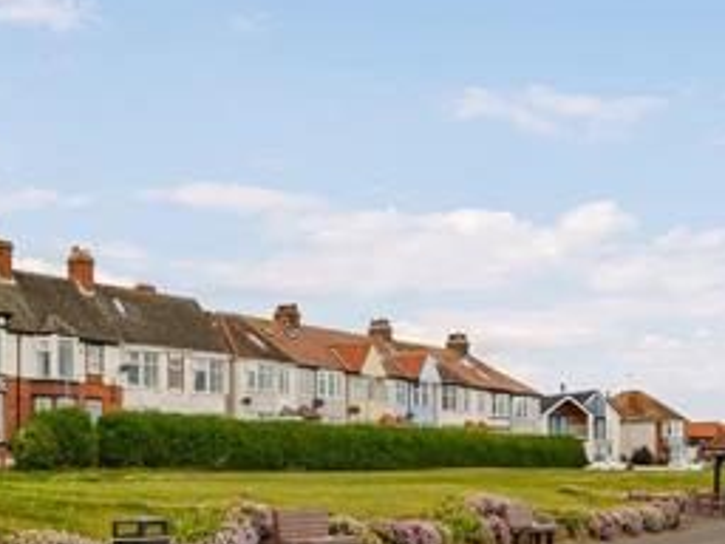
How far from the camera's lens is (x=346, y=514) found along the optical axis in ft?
106

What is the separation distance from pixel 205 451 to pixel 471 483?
12.1 meters

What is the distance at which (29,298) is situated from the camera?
70.5m

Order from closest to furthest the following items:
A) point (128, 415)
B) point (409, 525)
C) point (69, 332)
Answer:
1. point (409, 525)
2. point (128, 415)
3. point (69, 332)

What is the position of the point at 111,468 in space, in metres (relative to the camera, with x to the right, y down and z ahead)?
(-9.31, 7.33, 56.68)

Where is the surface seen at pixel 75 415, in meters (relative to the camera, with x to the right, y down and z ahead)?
(-10.52, 5.26, 56.01)

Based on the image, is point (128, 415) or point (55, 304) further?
point (55, 304)

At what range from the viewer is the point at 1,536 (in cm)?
2085

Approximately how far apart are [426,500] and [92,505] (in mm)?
13254

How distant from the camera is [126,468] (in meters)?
56.6

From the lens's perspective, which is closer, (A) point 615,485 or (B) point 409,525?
(B) point 409,525

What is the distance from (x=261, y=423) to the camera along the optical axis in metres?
65.8

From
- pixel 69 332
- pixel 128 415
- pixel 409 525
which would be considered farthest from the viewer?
pixel 69 332

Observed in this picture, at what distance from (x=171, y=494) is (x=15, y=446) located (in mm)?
21415

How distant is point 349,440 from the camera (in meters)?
70.3

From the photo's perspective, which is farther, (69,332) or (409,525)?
(69,332)

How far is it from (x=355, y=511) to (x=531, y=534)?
4.18m

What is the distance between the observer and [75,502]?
2852cm

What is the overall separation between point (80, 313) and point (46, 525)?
50.1 m

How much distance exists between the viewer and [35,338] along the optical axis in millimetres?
69155

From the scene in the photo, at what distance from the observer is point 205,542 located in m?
23.4

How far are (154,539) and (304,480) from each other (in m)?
31.8

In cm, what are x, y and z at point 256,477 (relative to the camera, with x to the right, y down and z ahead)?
(-376, 729, 5392)
